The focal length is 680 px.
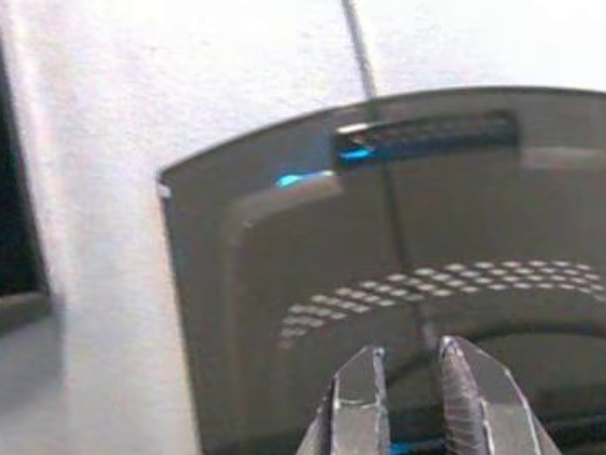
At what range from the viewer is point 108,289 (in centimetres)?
69.9

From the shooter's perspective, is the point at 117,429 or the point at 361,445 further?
the point at 117,429

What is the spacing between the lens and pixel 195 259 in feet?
1.798

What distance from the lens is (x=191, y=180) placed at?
554 millimetres

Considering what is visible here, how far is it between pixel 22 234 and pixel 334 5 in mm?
383

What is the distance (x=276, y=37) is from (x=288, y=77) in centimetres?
4.1

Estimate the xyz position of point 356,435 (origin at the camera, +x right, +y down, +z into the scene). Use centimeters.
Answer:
(0.7, 2.6, 8.3)

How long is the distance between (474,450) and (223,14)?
67.6 centimetres

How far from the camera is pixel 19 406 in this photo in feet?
2.053

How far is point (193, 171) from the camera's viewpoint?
55.4 centimetres

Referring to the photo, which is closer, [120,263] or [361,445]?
[361,445]

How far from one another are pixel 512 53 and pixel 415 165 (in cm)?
24.6

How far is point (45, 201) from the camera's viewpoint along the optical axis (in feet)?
2.290

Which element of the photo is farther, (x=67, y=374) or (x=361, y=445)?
(x=67, y=374)

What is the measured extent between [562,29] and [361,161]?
0.319m

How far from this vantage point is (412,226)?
539 millimetres

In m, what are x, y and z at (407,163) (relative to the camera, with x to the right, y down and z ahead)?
(0.083, -0.050, 0.539)

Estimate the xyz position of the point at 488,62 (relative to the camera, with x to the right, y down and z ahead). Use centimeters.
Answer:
(19.2, -17.0, 70.6)

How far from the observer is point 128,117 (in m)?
0.705

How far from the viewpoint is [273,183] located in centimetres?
54.6

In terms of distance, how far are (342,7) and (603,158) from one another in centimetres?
30.4
